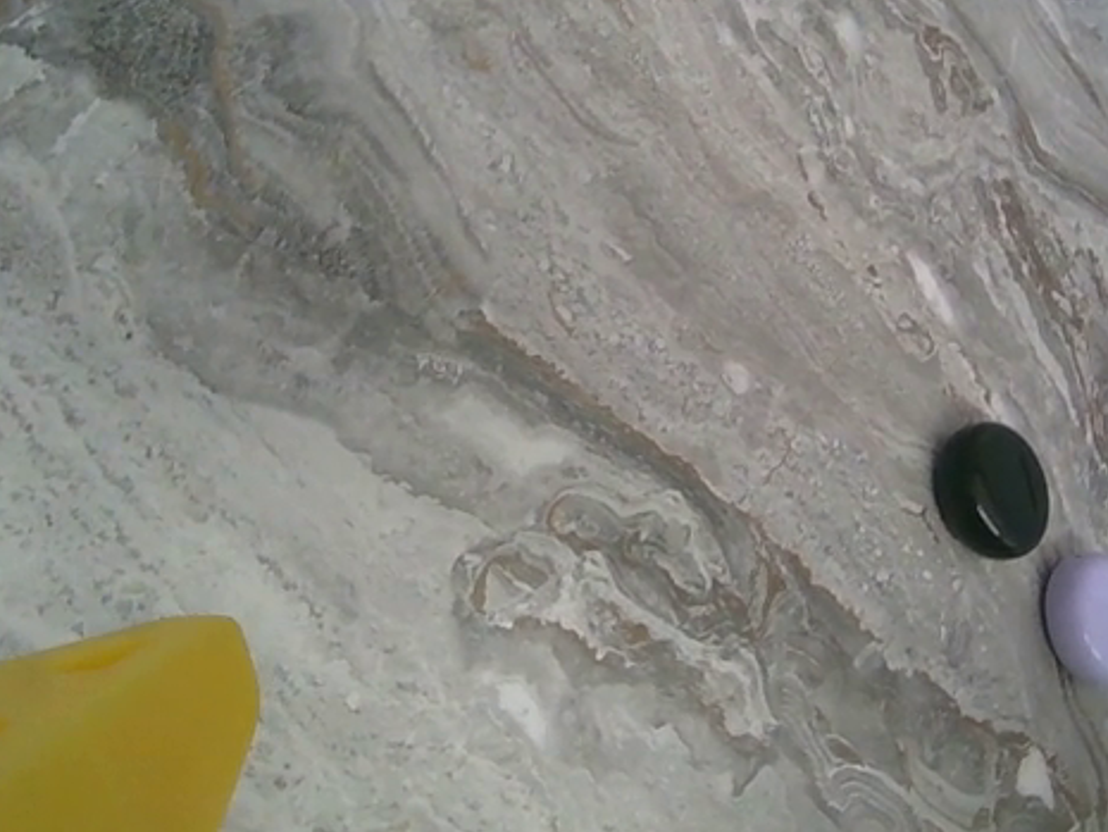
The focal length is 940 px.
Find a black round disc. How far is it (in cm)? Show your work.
Pixel: (987, 473)
Opposite edges: (969, 426), (1012, 555)
Apparent size = sqrt((1012 - 969)^2 + (555 - 426)^2) = 136 px
Physical size: about 4.6 cm
Distance from the camera = focal length * physical size / apparent size = 940 * 4.6 / 136 = 31.8 cm
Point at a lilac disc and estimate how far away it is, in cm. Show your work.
Pixel: (1092, 601)
Opposite edges: (1096, 556), (1096, 683)
Apparent size = 683 - 556 = 127 px
Physical size: about 4.5 cm
Distance from the camera = focal length * physical size / apparent size = 940 * 4.5 / 127 = 33.3 cm
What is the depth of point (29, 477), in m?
0.17
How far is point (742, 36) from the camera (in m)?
0.34
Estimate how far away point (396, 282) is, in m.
0.23
